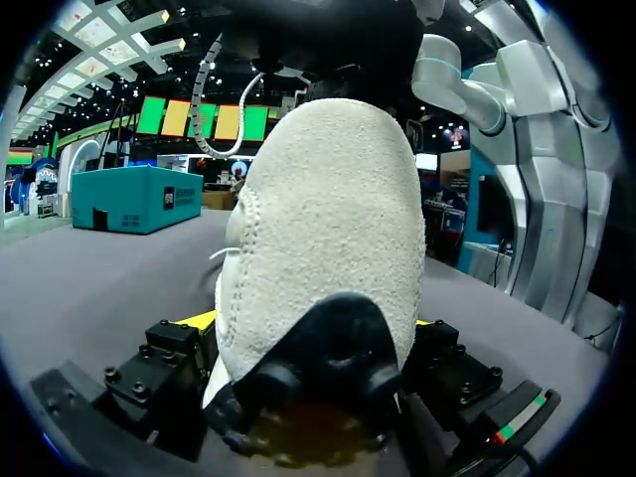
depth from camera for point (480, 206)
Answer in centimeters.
99.6cm

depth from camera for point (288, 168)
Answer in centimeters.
6.1cm

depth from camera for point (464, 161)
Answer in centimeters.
313.6cm

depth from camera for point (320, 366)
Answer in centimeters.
4.6cm

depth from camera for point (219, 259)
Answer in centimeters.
27.2cm

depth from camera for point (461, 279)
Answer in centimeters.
28.1cm

